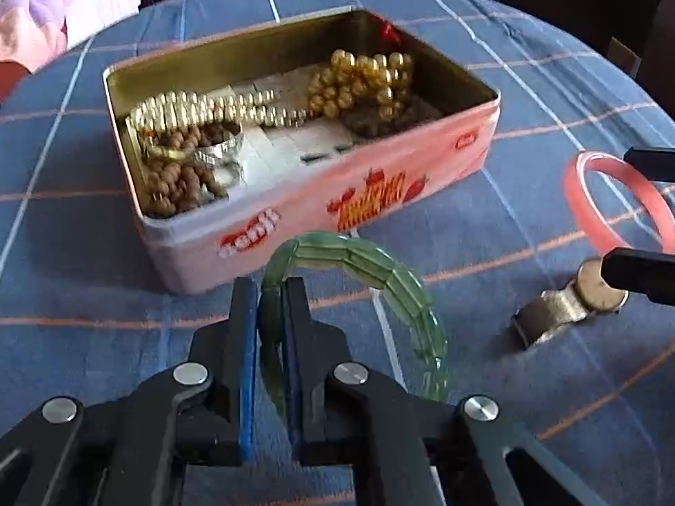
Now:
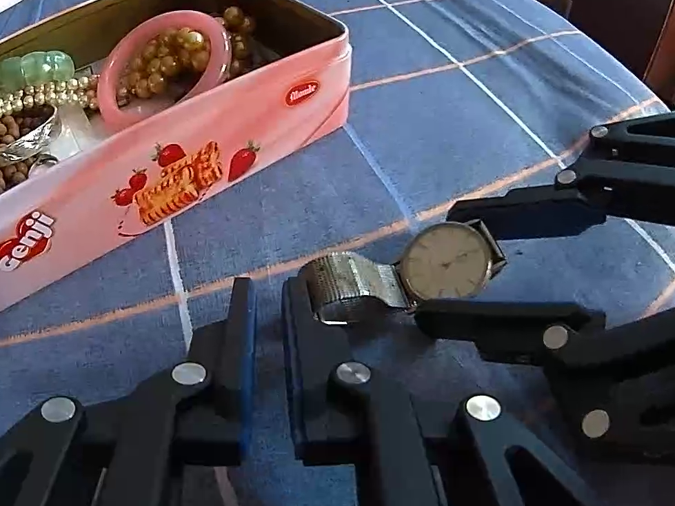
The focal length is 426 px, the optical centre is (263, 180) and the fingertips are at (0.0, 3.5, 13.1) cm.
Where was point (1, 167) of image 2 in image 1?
[194, 166]
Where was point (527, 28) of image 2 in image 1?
[613, 98]
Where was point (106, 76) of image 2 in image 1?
[283, 99]
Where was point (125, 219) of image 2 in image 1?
[326, 224]
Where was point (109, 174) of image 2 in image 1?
[329, 187]
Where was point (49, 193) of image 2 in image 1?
[284, 196]
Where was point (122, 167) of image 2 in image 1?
[340, 183]
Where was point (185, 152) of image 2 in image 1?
[385, 177]
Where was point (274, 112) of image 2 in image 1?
[445, 154]
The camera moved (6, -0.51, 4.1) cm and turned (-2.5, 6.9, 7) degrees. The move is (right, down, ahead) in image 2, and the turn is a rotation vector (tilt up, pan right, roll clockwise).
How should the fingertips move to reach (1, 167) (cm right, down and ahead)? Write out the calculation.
Match in image 1: (194, 166)
Lens distortion: too large to triangulate
Depth ≈ 17.5 cm
Right of the camera ≈ -12.5 cm
Down from the camera ≈ -0.6 cm
From the fingertips = (right, down, depth) - fingertips = (-12.5, -0.6, 17.5) - (0.0, 3.5, 13.1) = (-12.5, -4.1, 4.4) cm
Between the fingers? no
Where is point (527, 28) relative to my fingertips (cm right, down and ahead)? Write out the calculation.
Match in image 1: (613, 98)
Lens distortion: too large to triangulate
Depth ≈ 25.2 cm
Right of the camera ≈ 19.2 cm
Down from the camera ≈ -11.1 cm
From the fingertips = (right, down, depth) - fingertips = (19.2, -11.1, 25.2) - (0.0, 3.5, 13.1) = (19.2, -14.6, 12.1) cm
Between the fingers? no
